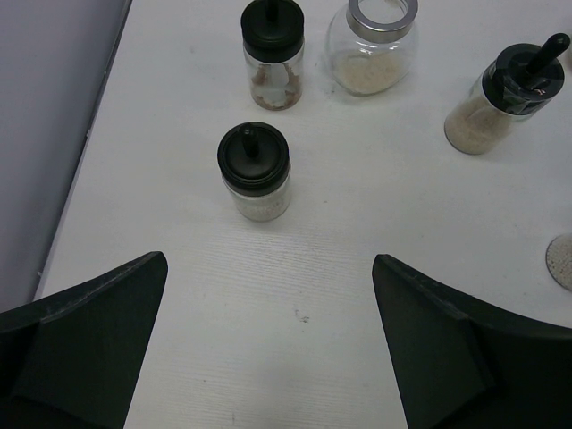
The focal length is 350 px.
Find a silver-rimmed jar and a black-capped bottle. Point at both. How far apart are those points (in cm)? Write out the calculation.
Silver-rimmed jar: at (371, 46), depth ~ 34.9 cm
Black-capped bottle: at (255, 171), depth ~ 28.9 cm
Gap in the image plane ~ 17.6 cm
Depth gap = 34.9 - 28.9 = 6.0 cm
Distance = sqrt(gap in the image plane**2 + depth gap**2) = sqrt(17.6**2 + 6.0**2) = 18.6 cm
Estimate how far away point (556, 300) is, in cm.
35.9
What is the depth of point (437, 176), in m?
0.399
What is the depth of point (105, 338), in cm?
10.0
